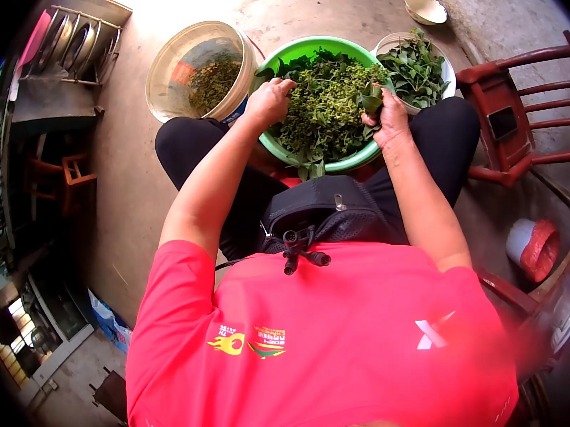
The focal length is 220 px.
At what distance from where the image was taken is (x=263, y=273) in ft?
0.731

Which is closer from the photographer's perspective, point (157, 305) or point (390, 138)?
point (157, 305)

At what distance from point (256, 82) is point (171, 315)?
0.494 m

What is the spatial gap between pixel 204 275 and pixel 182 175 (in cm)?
22.3

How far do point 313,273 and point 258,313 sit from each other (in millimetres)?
70

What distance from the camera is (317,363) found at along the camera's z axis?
0.464 ft

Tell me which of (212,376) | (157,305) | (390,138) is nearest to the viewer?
(212,376)

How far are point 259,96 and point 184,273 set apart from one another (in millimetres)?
342

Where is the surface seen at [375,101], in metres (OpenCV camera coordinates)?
(0.144, -0.182, 0.298)

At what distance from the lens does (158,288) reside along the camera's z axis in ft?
0.621

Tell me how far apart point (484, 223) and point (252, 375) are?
1084 mm

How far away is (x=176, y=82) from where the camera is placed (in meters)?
0.541

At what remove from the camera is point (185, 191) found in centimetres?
27.4

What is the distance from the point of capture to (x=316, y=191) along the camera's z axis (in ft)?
1.047

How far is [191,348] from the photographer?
14.9 centimetres

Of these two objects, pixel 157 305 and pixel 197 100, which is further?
pixel 197 100

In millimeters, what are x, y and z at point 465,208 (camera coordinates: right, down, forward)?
(801, -29, 730)

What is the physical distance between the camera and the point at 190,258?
22.3cm

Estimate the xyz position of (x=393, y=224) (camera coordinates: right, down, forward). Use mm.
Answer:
(181, 18, 333)

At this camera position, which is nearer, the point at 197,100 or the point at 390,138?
the point at 390,138

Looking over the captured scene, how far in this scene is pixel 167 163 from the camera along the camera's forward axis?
0.370 m

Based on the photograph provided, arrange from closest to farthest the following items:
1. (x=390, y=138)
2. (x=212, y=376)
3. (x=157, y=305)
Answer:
(x=212, y=376), (x=157, y=305), (x=390, y=138)

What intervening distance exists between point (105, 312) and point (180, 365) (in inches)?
72.57
